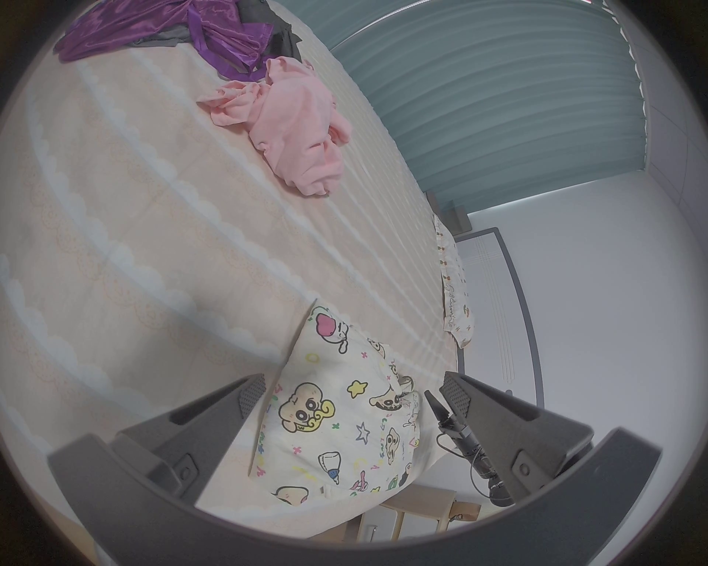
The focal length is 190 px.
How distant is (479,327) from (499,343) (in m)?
0.156

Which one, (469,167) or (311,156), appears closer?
(311,156)

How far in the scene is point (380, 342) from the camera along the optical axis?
0.321m

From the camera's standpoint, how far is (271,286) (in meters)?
0.179

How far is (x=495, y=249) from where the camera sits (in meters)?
1.191

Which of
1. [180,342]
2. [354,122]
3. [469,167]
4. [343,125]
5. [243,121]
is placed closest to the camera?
[180,342]

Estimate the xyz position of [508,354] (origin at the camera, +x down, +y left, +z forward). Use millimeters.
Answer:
(395, -860, 834)

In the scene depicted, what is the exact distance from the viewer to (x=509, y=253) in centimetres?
112.4

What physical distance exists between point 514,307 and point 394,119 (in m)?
1.450

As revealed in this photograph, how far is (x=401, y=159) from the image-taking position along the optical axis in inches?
36.81

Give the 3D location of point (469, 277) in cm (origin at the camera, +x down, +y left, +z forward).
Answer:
(-4.0, -81.5, 120.4)

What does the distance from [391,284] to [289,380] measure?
0.300 meters

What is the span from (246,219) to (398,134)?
4.759ft

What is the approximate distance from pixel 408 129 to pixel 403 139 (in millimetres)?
77

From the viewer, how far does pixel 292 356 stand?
0.169 metres

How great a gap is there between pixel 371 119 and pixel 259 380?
979mm

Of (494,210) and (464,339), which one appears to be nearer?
(464,339)

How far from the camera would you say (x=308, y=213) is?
0.242 metres

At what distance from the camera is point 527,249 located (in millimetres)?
1048

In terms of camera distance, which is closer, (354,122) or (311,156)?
(311,156)

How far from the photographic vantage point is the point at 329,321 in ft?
0.646

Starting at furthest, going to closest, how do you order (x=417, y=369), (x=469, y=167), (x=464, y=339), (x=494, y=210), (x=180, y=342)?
(x=494, y=210) → (x=469, y=167) → (x=464, y=339) → (x=417, y=369) → (x=180, y=342)

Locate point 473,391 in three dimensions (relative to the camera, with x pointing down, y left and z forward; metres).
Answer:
(0.046, -0.051, 0.066)
